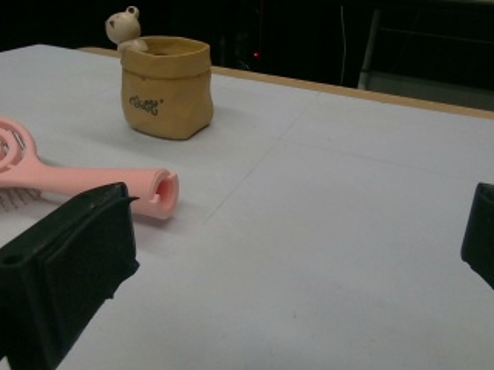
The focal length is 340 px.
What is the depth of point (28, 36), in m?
1.20
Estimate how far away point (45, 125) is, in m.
0.33
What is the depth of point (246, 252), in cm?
19.7
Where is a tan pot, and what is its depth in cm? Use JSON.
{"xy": [167, 73], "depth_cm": 27.3}
